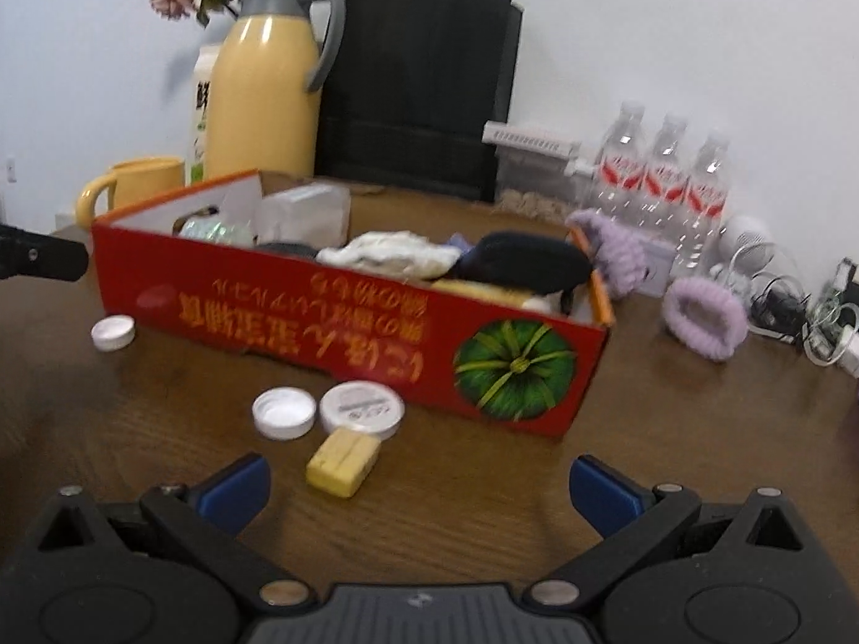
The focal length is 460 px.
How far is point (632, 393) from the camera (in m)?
0.293
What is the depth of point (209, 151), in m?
0.467
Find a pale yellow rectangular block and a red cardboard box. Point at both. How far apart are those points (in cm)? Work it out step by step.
Pale yellow rectangular block: at (343, 463), depth ≈ 18.6 cm
Red cardboard box: at (467, 356), depth ≈ 22.3 cm
Difference in the image plane ≈ 7.0 cm
Depth difference = 22.3 - 18.6 = 3.7 cm
Straight-line distance = √(difference in the image plane² + depth difference²) = √(7.0² + 3.7²) = 7.9 cm
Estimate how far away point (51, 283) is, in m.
0.311
